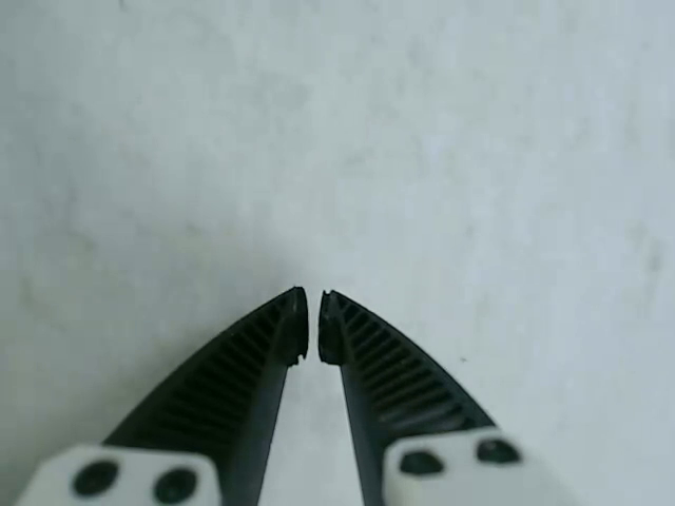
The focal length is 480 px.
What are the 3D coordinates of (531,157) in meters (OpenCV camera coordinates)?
(0.076, -0.034, 0.182)

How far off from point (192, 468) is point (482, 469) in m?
0.047

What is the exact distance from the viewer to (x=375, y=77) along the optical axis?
0.171 metres

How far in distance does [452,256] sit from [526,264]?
0.110 feet

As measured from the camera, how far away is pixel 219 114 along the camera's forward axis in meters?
0.155

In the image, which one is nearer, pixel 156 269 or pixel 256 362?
pixel 256 362

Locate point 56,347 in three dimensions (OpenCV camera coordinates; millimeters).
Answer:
(-81, 30, 142)

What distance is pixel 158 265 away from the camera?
0.149 metres

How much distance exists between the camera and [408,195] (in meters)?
0.171

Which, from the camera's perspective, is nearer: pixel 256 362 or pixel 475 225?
pixel 256 362

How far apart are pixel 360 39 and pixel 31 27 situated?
10.3 centimetres

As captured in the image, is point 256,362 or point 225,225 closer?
point 256,362

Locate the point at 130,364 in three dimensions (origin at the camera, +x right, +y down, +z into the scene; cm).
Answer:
(-6.1, 3.6, 14.6)

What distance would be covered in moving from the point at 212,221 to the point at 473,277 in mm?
95

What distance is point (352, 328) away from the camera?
0.377ft

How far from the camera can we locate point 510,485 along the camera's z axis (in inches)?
2.97

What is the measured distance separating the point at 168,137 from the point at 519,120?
0.417 feet

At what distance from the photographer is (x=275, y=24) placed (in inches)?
6.29

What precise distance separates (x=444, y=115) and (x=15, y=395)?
0.165 m

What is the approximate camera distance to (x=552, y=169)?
0.605 feet

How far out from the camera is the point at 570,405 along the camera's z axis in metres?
0.190
